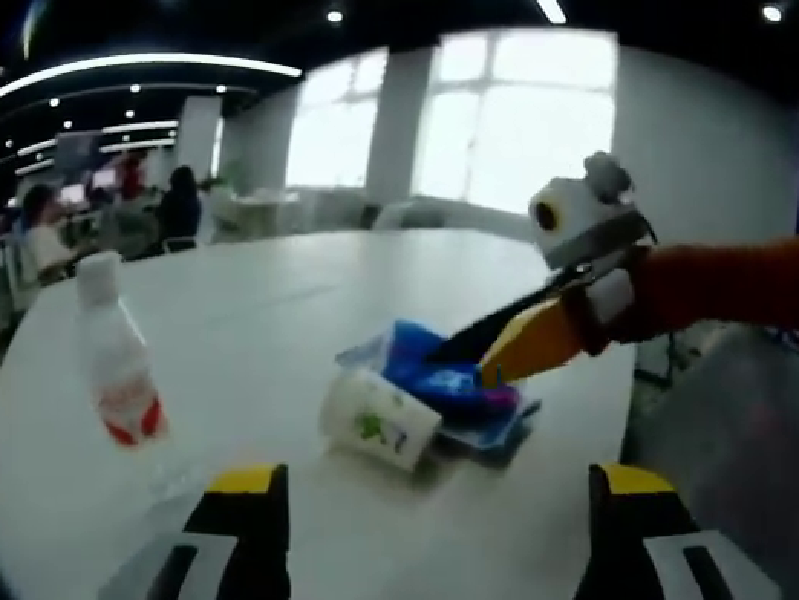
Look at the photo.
Give me the range from the camera to the white paper cup. In cm, please. Number only.
23.0

What's the actual width across the white paper cup? In cm, please. Number only.
5.6

